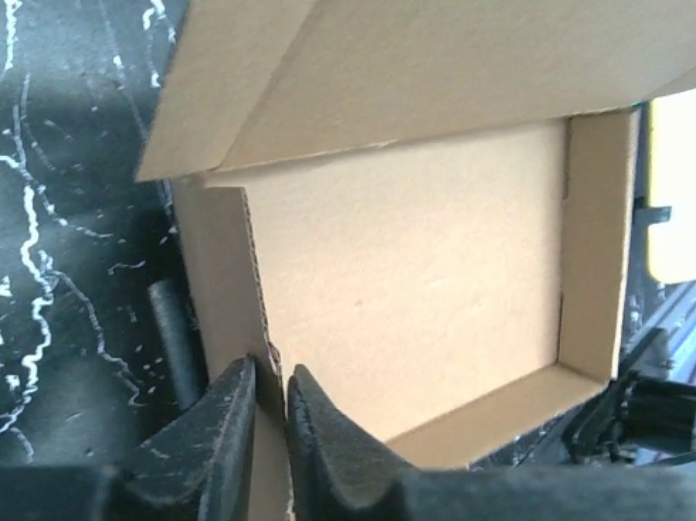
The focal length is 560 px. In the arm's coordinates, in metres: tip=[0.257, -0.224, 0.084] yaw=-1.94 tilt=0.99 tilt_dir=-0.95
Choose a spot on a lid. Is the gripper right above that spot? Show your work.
Lid: at (306, 57)
Where the gripper would land: (148, 342)
Gap right in the image ≈ -0.015 m, after correcting for the viewing angle (in raw pixels, the point is right of the landing spot)
Gap up in the image ≈ 0.071 m
Image right, in the arm's axes = (cos(yaw), sin(yaw)) = (cos(-1.94), sin(-1.94)) = (-0.361, -0.933)
Image up, in the arm's axes = (-sin(yaw), cos(yaw)) = (0.933, -0.361)
Move = gap right · image right + gap up · image up = -0.015 · (-0.361, -0.933) + 0.071 · (0.933, -0.361) = (0.072, -0.012) m
New position = tip + move = (0.257, -0.224) + (0.072, -0.012) = (0.329, -0.236) m
Length of the move = √(0.072² + (-0.012)²) = 0.073 m
Lined up (within 0.02 m)? 0.073 ≥ 0.02, so no
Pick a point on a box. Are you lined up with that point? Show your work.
Box: at (420, 255)
Where the gripper would land: (148, 342)
Gap right in the image ≈ 0.099 m
Gap up in the image ≈ 0.032 m
Image right, in the arm's axes = (cos(yaw), sin(yaw)) = (cos(-1.94), sin(-1.94)) = (-0.361, -0.933)
Image up, in the arm's axes = (-sin(yaw), cos(yaw)) = (0.933, -0.361)
Move = gap right · image right + gap up · image up = 0.099 · (-0.361, -0.933) + 0.032 · (0.933, -0.361) = (-0.006, -0.104) m
New position = tip + move = (0.257, -0.224) + (-0.006, -0.104) = (0.251, -0.328) m
Length of the move = √((-0.006)² + (-0.104)²) = 0.104 m
Lined up (within 0.02 m)? 0.104 ≥ 0.02, so no
